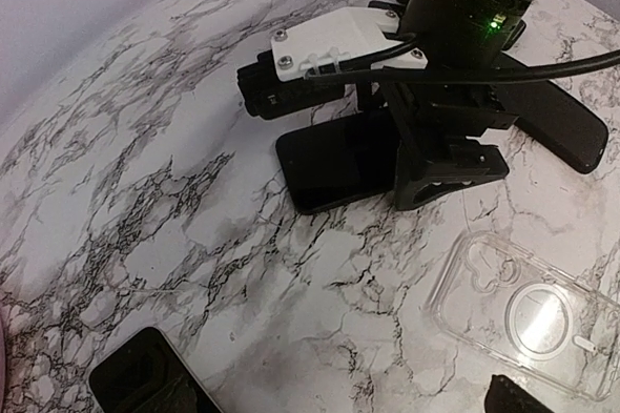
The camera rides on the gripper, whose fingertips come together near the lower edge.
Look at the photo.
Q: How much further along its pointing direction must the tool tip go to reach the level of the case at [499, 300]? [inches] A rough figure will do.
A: ~5 inches
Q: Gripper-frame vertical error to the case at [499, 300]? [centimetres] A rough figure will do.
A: 6 centimetres down
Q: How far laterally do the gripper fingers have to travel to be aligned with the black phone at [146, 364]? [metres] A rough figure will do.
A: 0.13 metres to the left
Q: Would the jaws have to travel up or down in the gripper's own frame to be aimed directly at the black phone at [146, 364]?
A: down
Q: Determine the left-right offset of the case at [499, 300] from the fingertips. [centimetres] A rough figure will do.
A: 11 centimetres to the right
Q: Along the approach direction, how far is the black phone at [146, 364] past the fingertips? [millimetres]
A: ~77 millimetres
